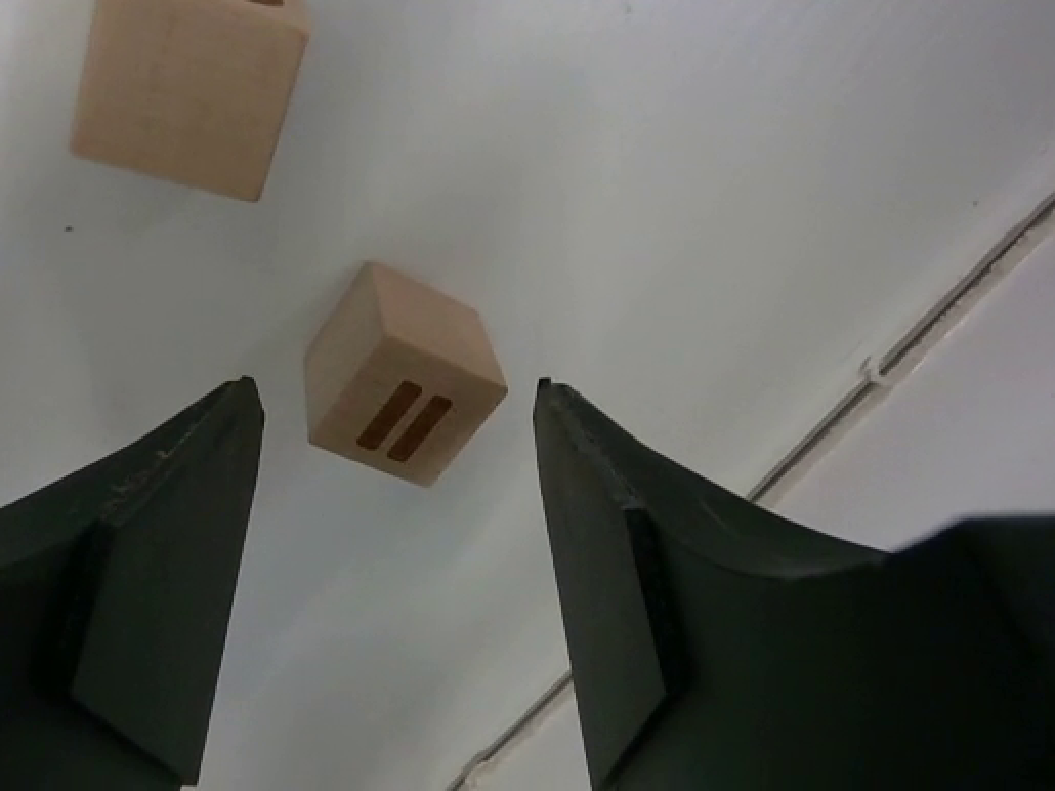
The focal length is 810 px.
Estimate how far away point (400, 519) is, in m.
0.216
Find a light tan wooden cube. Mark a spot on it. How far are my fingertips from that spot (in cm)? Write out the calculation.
Where the fingertips would meet: pixel (393, 400), depth ~ 14.9 cm
Light tan wooden cube: pixel (197, 42), depth ~ 11.7 cm
Ahead = object depth - fingertip depth = 11.7 - 14.9 = -3.2 cm
Right of the fingertips ~ -2.7 cm
Down from the fingertips ~ -5.6 cm
Total distance = sqrt(ahead**2 + right**2 + down**2) = sqrt((-3.2)**2 + (-2.7)**2 + (-5.6)**2) = 7.0 cm
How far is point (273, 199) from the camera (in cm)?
16.2
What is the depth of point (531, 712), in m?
0.273
